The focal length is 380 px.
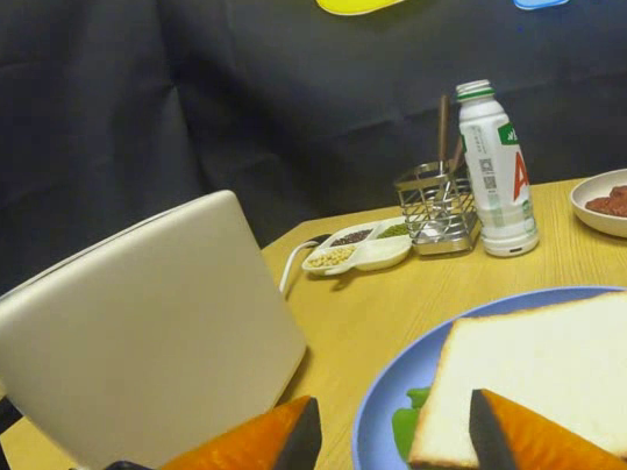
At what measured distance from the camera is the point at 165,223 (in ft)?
0.71

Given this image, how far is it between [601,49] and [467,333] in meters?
0.68

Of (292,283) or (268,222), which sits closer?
(292,283)

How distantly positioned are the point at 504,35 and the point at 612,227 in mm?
508

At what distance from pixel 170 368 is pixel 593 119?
0.75m

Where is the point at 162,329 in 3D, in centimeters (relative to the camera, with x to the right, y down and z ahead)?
(-8.6, 5.7, 19.4)

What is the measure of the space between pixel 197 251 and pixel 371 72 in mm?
661

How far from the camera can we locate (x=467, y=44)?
1.991 feet

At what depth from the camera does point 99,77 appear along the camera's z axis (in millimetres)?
825

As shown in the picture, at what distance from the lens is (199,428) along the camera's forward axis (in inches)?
7.42

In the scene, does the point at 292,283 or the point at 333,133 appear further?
the point at 333,133

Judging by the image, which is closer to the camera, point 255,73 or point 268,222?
point 255,73

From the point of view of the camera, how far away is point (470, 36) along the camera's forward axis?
59.7 cm

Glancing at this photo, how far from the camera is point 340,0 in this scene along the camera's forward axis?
2.314 ft

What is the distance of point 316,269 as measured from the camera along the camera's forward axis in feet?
1.68

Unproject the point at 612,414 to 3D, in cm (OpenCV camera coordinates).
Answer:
(11.6, 8.5, 10.2)

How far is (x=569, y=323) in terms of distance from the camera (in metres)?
0.16

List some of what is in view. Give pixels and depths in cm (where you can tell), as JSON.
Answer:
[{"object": "white drink bottle", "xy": [497, 170], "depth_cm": 34.3}, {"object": "wire utensil caddy", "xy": [439, 209]}, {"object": "table", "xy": [385, 307], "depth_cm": 36.5}]
